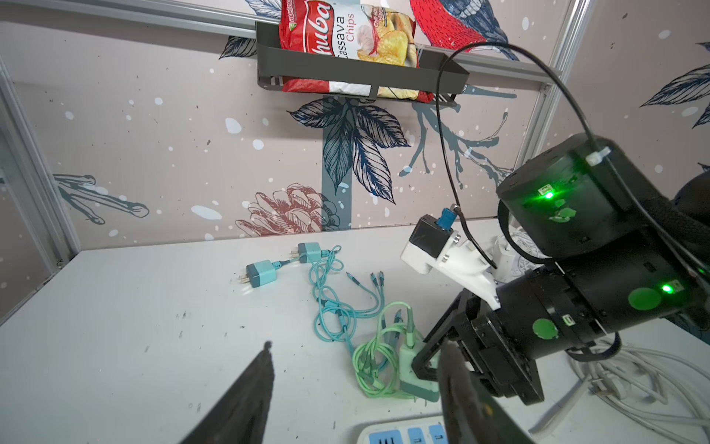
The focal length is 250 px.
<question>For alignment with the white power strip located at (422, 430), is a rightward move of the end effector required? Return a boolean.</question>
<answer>True</answer>
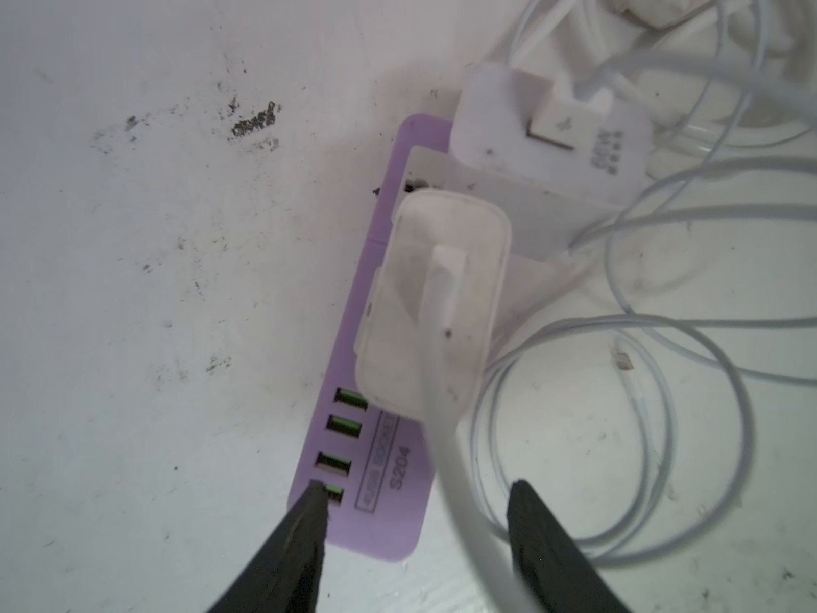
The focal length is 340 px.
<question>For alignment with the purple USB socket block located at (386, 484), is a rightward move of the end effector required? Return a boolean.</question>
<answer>False</answer>
